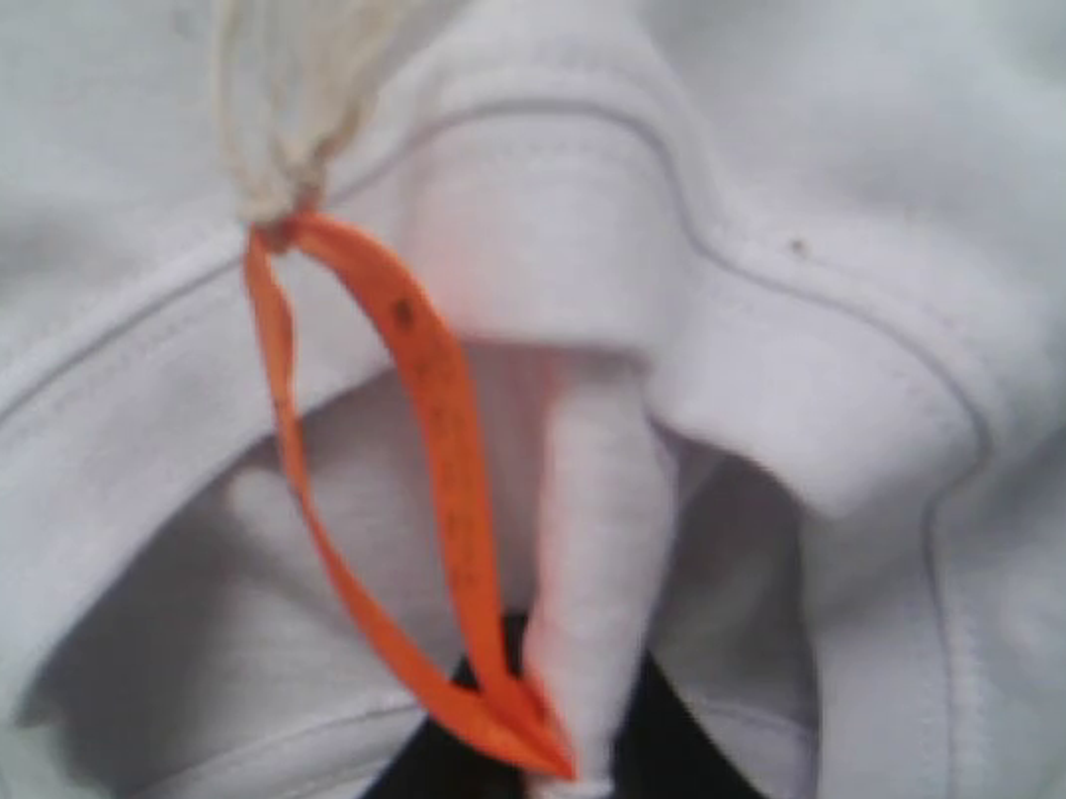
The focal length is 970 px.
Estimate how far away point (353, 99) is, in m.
0.103
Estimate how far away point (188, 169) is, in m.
0.107
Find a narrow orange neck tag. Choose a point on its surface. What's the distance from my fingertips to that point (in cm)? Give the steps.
Where the fingertips would meet: pixel (565, 689), depth ≈ 12.0 cm
Narrow orange neck tag: pixel (501, 720), depth ≈ 8.9 cm
Forward = object depth - fingertip depth = 8.9 - 12.0 = -3.1 cm
Right of the fingertips ≈ -0.6 cm
Down from the fingertips ≈ -0.5 cm
Straight-line distance = √(forward² + right² + down²) = √((-3.1)² + (-0.6)² + (-0.5)²) = 3.2 cm
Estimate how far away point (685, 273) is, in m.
0.107
